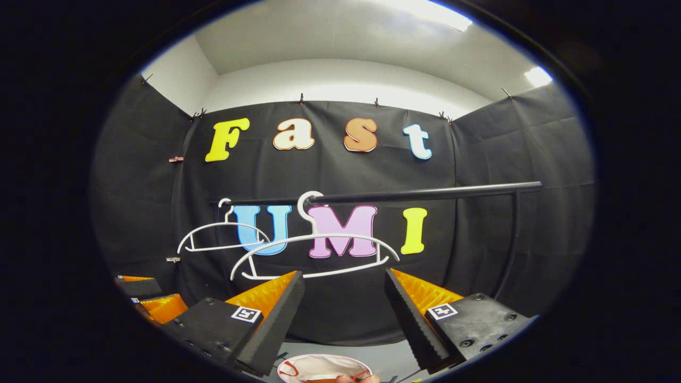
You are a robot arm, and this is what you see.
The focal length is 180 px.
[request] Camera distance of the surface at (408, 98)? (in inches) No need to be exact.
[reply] approx. 45 inches
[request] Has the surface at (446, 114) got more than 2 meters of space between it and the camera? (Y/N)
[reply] N
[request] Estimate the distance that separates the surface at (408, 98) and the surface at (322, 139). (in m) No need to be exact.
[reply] approx. 0.95 meters
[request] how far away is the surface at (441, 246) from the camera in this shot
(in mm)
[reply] approx. 850 millimeters
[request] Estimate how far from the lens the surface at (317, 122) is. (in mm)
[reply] approx. 867 millimeters
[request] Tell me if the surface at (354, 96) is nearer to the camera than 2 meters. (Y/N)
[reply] Y
